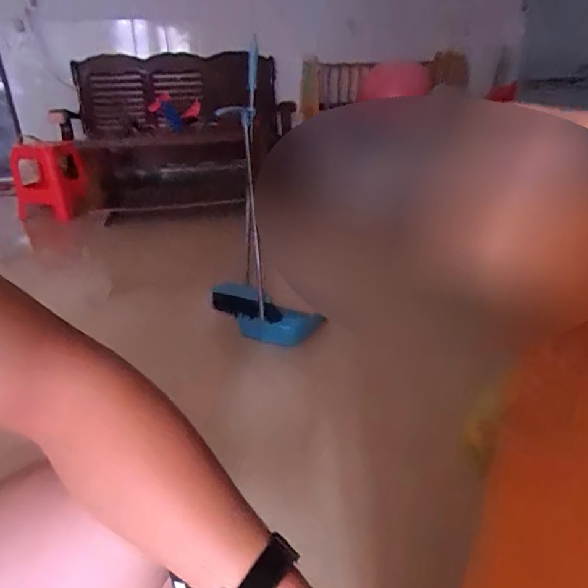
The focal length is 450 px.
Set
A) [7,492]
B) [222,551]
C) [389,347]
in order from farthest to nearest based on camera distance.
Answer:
[389,347], [7,492], [222,551]

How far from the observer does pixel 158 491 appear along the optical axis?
302 mm

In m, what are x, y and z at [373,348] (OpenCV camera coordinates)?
(0.223, 0.154, 1.268)

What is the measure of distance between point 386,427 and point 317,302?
0.450 metres

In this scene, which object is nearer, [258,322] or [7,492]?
[7,492]

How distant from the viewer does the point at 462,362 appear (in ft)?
3.590

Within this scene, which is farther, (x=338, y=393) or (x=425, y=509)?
(x=338, y=393)

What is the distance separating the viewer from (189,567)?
0.298 metres

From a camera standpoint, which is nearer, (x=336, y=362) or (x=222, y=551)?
(x=222, y=551)

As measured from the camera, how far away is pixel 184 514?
0.986 feet

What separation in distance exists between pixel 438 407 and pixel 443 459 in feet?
0.420

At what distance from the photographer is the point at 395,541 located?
1.166m

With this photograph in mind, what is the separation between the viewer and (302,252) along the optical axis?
148.9 cm

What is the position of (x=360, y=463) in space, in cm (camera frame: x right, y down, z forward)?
(18.3, 46.7, 124.2)

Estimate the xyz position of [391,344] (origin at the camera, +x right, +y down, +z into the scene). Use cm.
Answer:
(26.2, 13.7, 121.3)

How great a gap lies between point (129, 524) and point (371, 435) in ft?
3.330

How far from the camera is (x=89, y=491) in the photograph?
1.014 ft

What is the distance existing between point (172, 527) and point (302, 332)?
1.196m

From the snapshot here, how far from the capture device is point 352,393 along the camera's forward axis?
1275 mm

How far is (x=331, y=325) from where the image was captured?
1418mm

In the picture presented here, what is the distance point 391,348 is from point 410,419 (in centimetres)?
19.0

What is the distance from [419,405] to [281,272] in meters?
0.654

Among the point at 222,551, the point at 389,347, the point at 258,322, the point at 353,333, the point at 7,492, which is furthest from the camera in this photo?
the point at 258,322
